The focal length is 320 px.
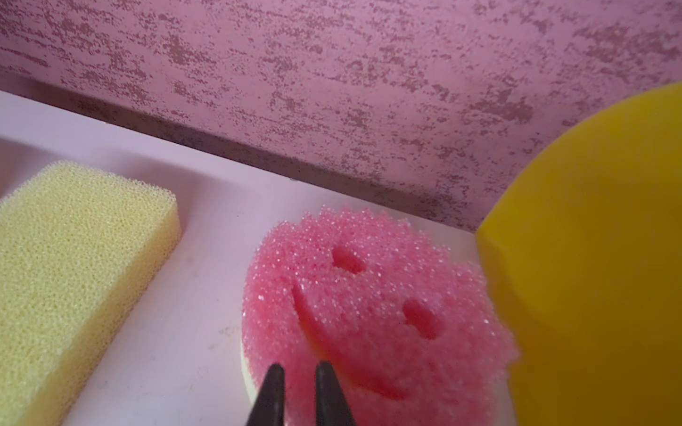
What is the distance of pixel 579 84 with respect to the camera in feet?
0.817

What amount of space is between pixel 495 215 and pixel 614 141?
8.0cm

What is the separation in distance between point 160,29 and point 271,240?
24.5 centimetres

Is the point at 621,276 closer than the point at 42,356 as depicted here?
No

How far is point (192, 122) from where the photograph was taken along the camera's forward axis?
316 mm

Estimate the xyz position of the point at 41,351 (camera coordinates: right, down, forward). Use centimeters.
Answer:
(-9.9, 4.3, 9.3)

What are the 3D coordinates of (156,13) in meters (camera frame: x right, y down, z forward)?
(-0.162, -0.164, 0.253)

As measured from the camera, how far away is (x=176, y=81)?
0.952ft

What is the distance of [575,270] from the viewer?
146 mm

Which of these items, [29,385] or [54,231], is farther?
[54,231]

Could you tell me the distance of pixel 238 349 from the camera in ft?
0.454

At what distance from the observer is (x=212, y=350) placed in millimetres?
134

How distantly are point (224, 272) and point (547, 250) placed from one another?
0.514ft

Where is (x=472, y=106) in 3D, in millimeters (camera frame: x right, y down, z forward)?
(102, -79, 267)

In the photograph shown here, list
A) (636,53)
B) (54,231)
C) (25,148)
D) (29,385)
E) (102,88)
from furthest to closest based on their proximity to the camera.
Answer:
(102,88), (636,53), (25,148), (54,231), (29,385)

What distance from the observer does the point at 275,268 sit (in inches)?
5.02

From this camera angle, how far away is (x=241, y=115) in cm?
30.3

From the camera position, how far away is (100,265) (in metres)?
0.118

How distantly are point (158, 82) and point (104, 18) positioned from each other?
0.066 meters

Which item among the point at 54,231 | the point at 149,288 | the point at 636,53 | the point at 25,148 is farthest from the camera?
the point at 636,53

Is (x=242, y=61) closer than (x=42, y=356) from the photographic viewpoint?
No

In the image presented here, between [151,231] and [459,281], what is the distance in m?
0.138

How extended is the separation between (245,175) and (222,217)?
1.63 inches
